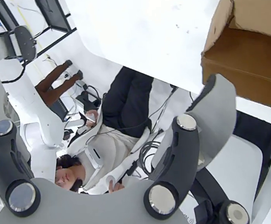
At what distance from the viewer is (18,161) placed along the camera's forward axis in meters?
0.074

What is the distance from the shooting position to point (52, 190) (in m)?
0.063

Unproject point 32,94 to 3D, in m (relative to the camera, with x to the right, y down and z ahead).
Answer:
(-0.283, -0.040, 0.469)

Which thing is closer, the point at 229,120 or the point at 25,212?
the point at 25,212

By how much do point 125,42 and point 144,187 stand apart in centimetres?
44.0

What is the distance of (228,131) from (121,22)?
38.8cm

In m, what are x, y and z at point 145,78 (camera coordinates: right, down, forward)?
(0.041, -0.185, 1.109)

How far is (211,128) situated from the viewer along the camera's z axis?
9.8 cm

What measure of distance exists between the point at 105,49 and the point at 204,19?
0.336 meters

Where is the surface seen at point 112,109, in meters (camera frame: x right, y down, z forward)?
(-0.166, -0.009, 1.201)

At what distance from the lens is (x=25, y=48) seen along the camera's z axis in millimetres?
268

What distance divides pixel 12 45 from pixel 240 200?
51.2 centimetres

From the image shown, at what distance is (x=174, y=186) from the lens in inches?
2.92

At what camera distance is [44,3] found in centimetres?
112.8

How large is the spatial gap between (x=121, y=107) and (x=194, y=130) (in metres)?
1.114

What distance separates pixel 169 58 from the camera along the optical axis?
1.345 ft

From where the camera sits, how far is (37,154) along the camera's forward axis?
1.811 ft

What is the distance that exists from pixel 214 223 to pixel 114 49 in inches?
19.27

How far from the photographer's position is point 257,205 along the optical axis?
0.441 metres

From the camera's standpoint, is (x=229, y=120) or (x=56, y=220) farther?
(x=229, y=120)

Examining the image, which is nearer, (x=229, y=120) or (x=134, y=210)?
(x=134, y=210)
